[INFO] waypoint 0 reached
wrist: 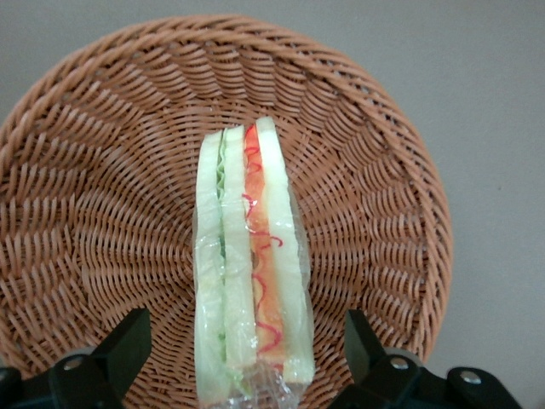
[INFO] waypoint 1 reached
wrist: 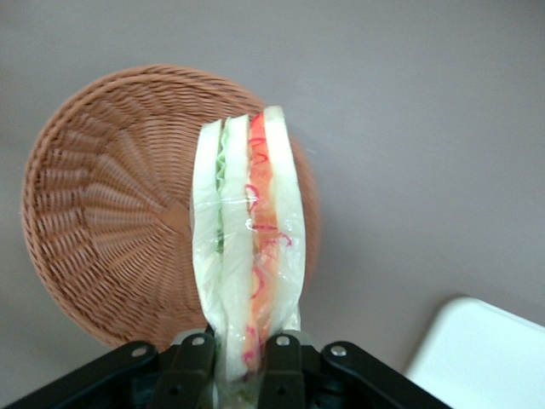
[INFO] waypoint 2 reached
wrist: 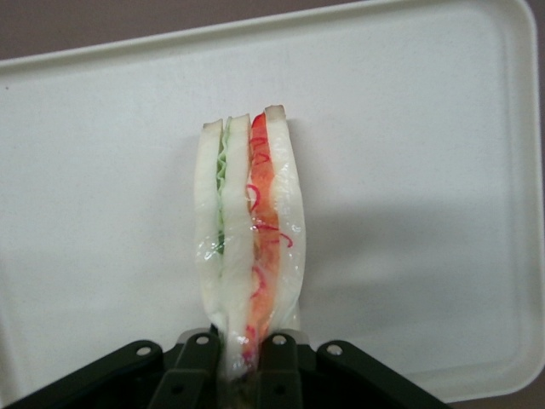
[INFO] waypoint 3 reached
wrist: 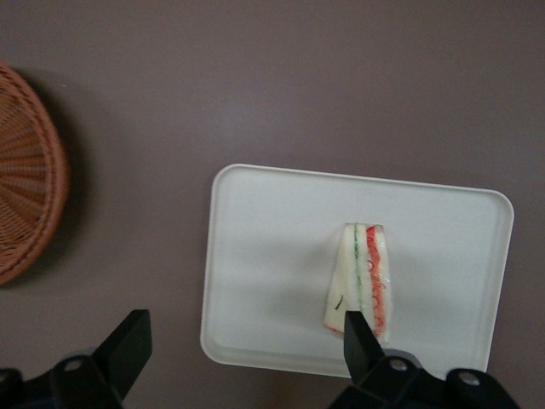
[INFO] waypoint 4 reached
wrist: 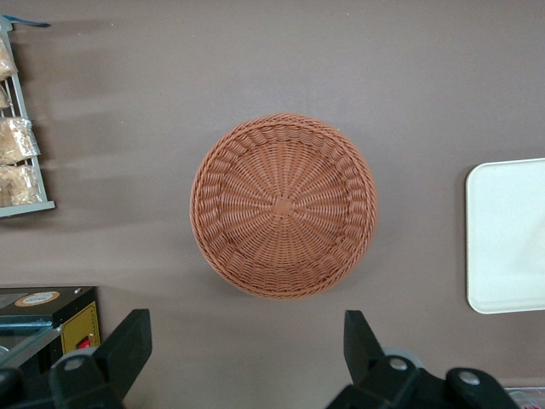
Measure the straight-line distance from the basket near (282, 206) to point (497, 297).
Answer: 41.2 cm
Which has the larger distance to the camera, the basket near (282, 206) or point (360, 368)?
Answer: the basket near (282, 206)
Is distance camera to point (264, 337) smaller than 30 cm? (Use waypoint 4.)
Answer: no
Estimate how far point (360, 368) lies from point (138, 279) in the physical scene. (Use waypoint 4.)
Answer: 55.9 cm
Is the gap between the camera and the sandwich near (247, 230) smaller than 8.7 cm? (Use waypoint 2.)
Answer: no
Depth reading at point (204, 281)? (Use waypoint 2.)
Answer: 13.3 cm
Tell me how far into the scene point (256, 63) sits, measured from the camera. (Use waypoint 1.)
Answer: 34.5 cm
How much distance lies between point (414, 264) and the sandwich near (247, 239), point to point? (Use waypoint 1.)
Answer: 29.3 cm
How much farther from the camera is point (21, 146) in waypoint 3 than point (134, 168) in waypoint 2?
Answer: 19.8 cm
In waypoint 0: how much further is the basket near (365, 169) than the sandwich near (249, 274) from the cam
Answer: 7.6 cm
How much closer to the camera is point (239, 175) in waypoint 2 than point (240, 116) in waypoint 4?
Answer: 41.2 cm
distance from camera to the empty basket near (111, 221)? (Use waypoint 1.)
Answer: 36.5 cm
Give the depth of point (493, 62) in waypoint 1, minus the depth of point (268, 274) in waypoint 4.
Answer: -22.9 cm
